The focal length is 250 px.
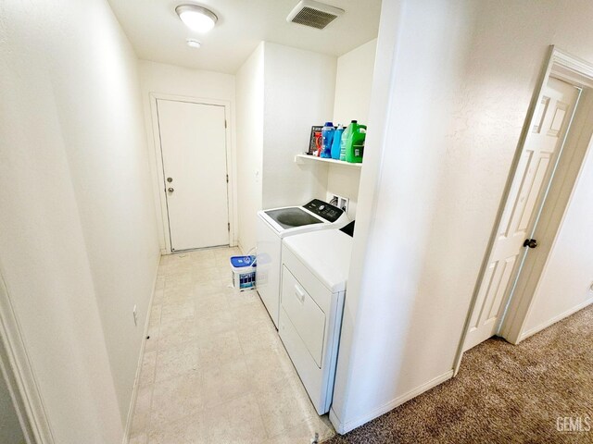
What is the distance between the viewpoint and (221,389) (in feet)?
5.17

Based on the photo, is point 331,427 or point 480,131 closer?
point 480,131

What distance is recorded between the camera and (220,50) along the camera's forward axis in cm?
227

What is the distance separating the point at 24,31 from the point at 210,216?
9.21 feet

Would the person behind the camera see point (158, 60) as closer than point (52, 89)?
No

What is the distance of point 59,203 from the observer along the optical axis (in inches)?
32.0

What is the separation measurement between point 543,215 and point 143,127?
3.69 metres

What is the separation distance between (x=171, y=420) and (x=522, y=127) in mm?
2411

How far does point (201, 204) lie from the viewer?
3346 millimetres

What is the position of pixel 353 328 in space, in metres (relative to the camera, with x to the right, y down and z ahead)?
(0.27, 0.50, 1.17)

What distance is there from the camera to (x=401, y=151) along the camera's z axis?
95 centimetres

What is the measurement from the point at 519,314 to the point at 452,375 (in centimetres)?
79

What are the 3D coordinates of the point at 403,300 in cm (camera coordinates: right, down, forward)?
(54, 39, 124)

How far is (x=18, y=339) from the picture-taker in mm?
565

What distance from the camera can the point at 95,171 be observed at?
3.88ft

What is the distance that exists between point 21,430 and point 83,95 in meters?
1.24

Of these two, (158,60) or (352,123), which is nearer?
(352,123)

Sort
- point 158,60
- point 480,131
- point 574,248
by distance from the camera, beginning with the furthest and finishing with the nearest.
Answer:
1. point 158,60
2. point 574,248
3. point 480,131

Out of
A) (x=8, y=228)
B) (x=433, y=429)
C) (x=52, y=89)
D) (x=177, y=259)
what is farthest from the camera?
(x=177, y=259)

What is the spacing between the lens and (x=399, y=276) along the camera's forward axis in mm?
1171

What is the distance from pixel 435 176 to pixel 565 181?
135 centimetres

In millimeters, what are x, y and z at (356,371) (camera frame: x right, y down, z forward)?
(301, 753, 1251)

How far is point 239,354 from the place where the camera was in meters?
1.84
